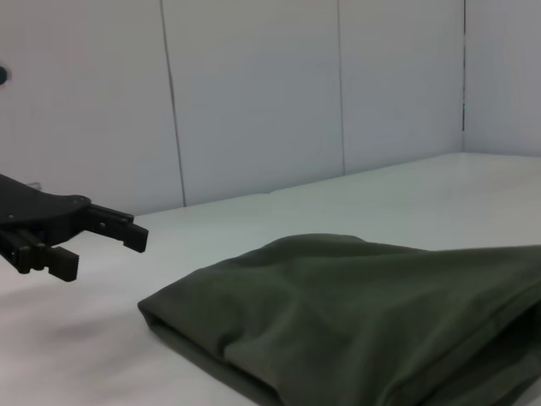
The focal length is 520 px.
[request] The point at (104, 221) further away than the point at (77, 29)? True or false?
[reply] false
[request] The point at (63, 44) further away than the point at (472, 144)? True or false?
[reply] false
[request] The point at (94, 59) further away than the point at (337, 183)? True or false?
[reply] false
